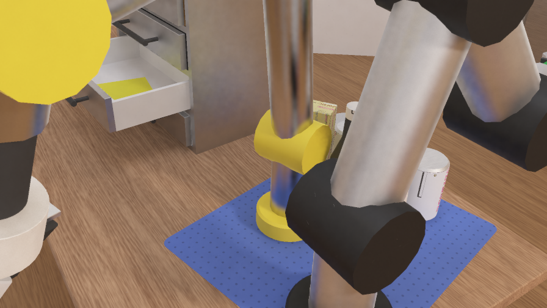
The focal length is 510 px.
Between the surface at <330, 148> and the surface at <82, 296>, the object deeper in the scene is the surface at <330, 148>.
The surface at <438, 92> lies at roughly 494 mm from the camera.
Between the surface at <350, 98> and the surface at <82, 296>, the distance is 2351 mm.
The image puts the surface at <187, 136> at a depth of 1023 mm.
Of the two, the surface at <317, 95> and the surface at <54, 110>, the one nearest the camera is the surface at <54, 110>.
